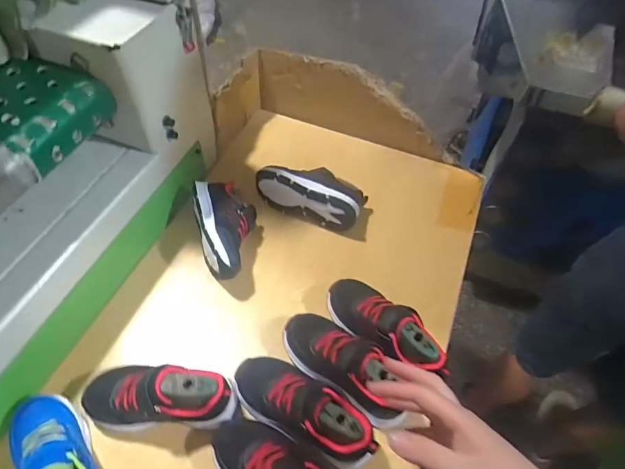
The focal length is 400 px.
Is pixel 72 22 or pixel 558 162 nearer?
pixel 72 22

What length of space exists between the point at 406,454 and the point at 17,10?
2.105 feet

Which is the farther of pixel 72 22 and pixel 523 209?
pixel 523 209

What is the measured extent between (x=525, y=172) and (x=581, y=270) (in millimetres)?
480

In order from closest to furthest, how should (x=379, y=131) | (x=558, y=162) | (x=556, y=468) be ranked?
(x=379, y=131), (x=558, y=162), (x=556, y=468)

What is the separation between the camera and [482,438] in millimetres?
335

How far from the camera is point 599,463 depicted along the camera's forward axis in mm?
1026

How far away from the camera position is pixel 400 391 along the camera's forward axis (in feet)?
1.25

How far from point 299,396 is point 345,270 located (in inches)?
9.75

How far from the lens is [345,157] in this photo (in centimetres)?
77.0

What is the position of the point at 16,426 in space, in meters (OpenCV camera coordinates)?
(-0.339, 0.220, 0.444)

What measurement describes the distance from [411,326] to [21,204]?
1.721 feet

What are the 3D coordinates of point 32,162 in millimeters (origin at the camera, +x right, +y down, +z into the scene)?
(-315, -81, 436)

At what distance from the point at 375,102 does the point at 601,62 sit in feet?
1.15

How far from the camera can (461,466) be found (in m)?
0.32

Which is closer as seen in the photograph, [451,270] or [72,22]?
[72,22]

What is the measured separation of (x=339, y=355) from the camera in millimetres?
475

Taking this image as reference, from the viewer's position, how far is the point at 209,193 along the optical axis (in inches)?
24.85

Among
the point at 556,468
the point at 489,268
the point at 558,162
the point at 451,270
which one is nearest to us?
the point at 451,270

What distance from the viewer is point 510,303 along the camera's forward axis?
137.4cm

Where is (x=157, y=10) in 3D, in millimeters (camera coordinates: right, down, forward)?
(-194, -278, 491)

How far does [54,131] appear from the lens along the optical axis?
452 millimetres

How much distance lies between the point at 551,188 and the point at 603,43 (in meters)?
0.47
